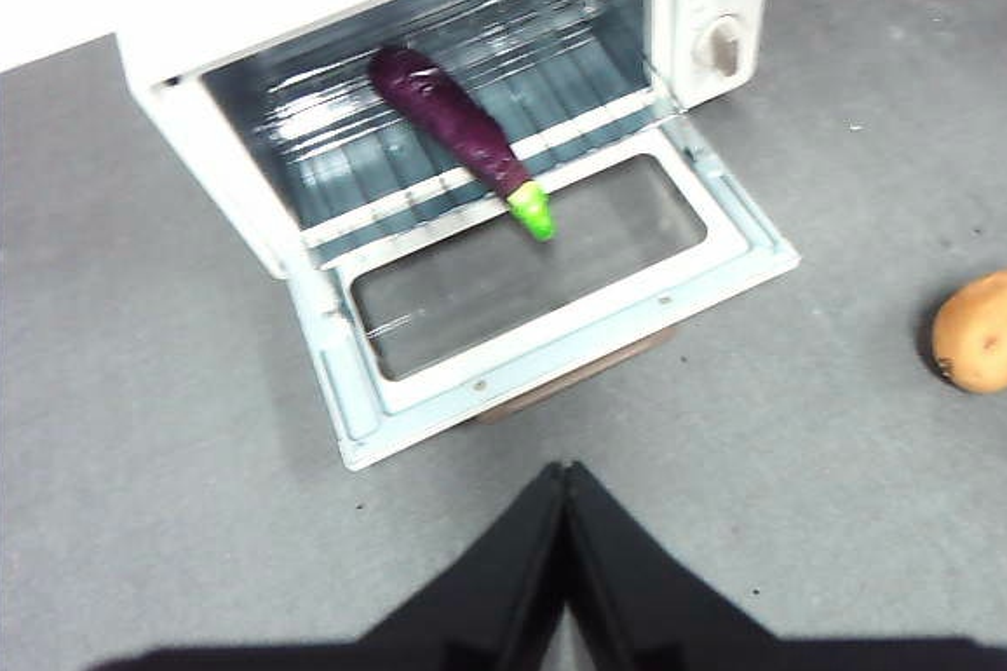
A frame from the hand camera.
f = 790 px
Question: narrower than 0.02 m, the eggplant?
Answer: No

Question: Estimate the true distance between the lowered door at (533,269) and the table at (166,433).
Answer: 0.264 m

